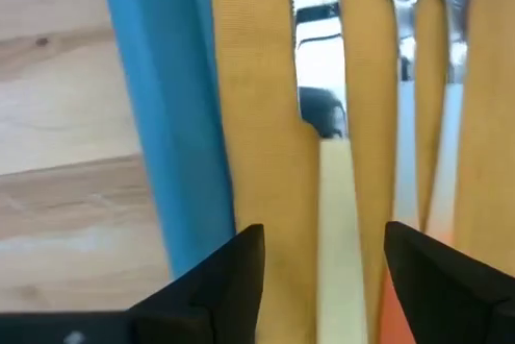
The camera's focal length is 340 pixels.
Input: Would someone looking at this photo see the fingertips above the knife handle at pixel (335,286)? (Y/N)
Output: Y
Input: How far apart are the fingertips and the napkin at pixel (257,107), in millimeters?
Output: 47 mm
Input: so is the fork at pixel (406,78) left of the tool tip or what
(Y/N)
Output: N
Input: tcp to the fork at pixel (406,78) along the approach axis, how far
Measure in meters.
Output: 0.021 m
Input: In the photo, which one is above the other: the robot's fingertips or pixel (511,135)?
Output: pixel (511,135)
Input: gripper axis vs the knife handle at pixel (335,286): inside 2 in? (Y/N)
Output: Y
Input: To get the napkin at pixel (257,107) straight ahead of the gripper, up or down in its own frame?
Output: up
